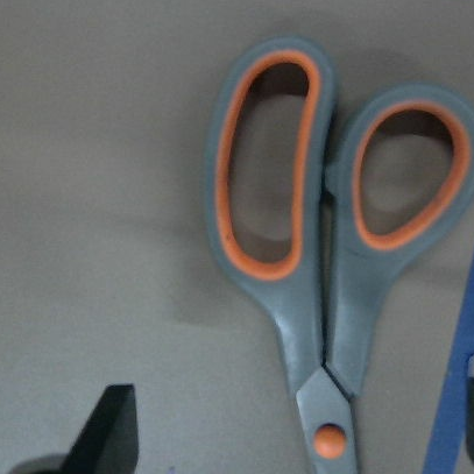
**Question:** Left of the end effector or right of it, where's the pivot at (330, 441)?
**Answer:** right

